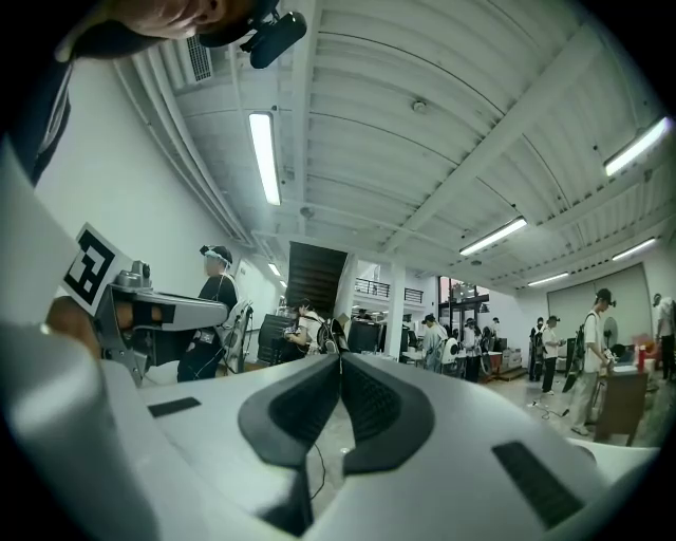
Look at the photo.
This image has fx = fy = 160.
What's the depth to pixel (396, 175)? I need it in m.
1.731 m
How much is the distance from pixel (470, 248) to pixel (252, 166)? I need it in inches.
138.6 in
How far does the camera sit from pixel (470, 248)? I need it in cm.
218.5 cm
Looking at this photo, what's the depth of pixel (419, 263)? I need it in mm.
3503 mm
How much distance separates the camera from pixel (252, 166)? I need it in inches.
69.8 in
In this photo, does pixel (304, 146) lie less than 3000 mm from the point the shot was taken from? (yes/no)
yes
